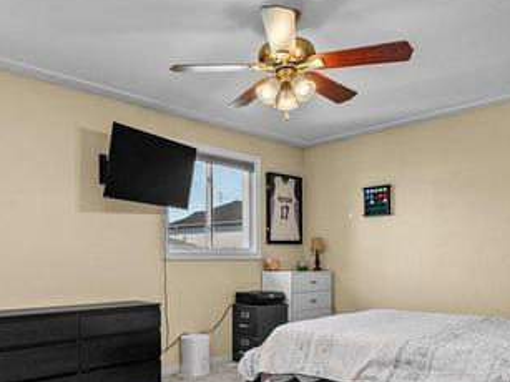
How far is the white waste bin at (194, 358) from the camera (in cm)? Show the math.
Edge pixels: (194, 333), (194, 377)
Real span ≈ 41.3 cm
Span in the image = 377 - 333 = 44 px
Focal length ≈ 470 px
Distance from the camera = focal length × real span / span in the image = 470 × 41.3 / 44 = 441.2 cm
